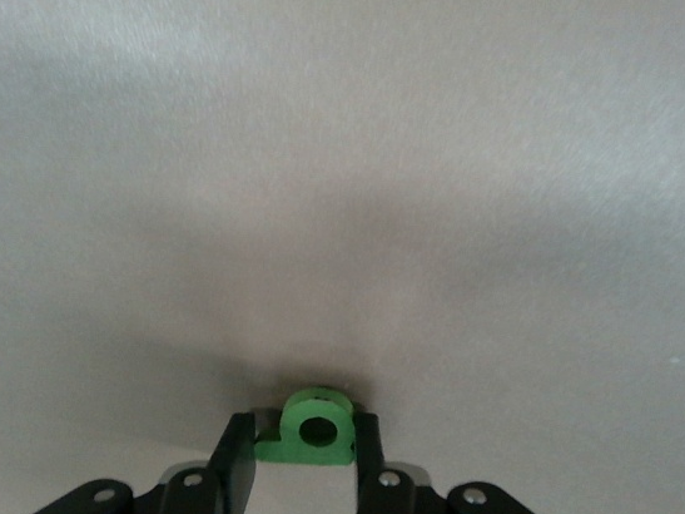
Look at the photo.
I want to know how far point (289,38) is from the camera. [centimeters] Reply in plain English. It's 13.3 cm away.
I want to know how far point (658,151) is from the camera. [centimeters] Reply in plain English. It's 13.7 cm away.
I want to know how far point (11,53) is from the camera. [centimeters] Reply in plain English. It's 13.6 cm away.
I want to know how far point (80,252) is from the camera. [centimeters] Reply in plain English. It's 14.8 cm away.
I want to know how far point (199,172) is from the camera. [centimeters] Reply in plain English. It's 14.1 cm away.
I want to know how far point (582,85) is from the camera. [centimeters] Reply in plain English. It's 13.4 cm away.
